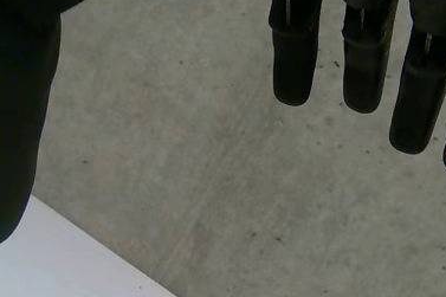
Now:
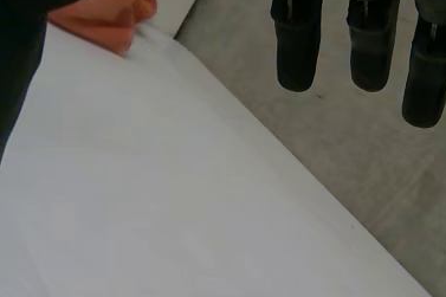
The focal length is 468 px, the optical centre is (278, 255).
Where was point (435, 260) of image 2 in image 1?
out of view
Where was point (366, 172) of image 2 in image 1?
[144, 229]
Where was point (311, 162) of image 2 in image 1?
[92, 227]
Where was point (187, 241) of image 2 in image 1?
out of view
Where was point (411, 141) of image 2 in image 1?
[177, 196]
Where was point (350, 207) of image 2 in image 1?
[138, 264]
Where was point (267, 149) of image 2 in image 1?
[39, 230]
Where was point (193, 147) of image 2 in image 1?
out of view
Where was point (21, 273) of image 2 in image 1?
out of view
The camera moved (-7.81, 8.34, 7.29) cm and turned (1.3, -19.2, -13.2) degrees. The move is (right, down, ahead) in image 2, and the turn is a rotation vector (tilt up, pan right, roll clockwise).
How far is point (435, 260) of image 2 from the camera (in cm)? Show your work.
Match in image 1: out of view, so can't triangulate
Depth by eye ≈ 65.0 cm
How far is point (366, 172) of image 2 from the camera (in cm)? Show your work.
Match in image 1: (144, 229)
Lens distortion: small
Without the rotation = (144, 229) rotated by (-1.3, 19.2, 13.2) degrees = (311, 229)
Parallax in y = 229 − 172 = 57 px
Pixels from centre = 229 − 255 = -26 px
Depth = (focal length × move down − pixels from centre × move ahead) ÷ parallax = (468 × 8.34 − (-26) × 7.29) ÷ 57 = (3903.12 − (-189.54)) ÷ 57 = 4092.66 ÷ 57 = 71.8 cm
